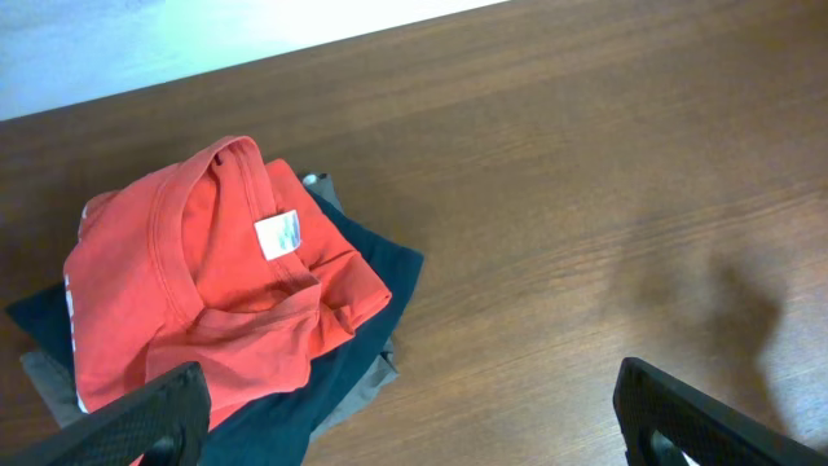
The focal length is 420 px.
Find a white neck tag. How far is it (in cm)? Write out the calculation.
Location: (280, 236)
Edge pixels: (258, 242), (299, 229)
Apparent size = √((299 − 258)² + (242 − 229)²) = 43 px
Actual size ≈ 3.5 cm
Distance = focal length × actual size ÷ apparent size = 420 × 3.5 ÷ 43 = 34.2 cm
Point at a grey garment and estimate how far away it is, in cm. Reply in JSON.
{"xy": [375, 379], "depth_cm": 42.9}
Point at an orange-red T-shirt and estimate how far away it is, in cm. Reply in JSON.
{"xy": [181, 298], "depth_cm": 32.5}
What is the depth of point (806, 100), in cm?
58.4
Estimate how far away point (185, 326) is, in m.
0.32
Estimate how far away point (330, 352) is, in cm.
36.1
